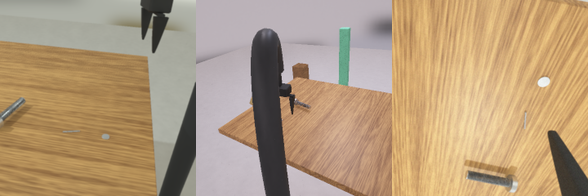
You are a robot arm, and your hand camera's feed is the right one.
closer to viewer the bolt seen at column 495, row 179 vs the coin seen at column 543, row 81 = coin
the spot at column 398, row 142 camera depth (mm) = 425
point-to-point distance the spot at column 523, row 102–the bolt seen at column 495, row 179 (mm) = 210
the spot at column 431, row 141 depth value (mm) = 431
shallower of the spot at column 523, row 102 and the spot at column 514, row 34 = spot at column 514, row 34
farther of the spot at column 498, row 132 and the spot at column 477, row 95 = spot at column 498, row 132
measured depth of the spot at column 525, row 108 (mm) = 395
line length the coin seen at column 543, row 81 to the spot at column 525, row 108 (mm) = 61
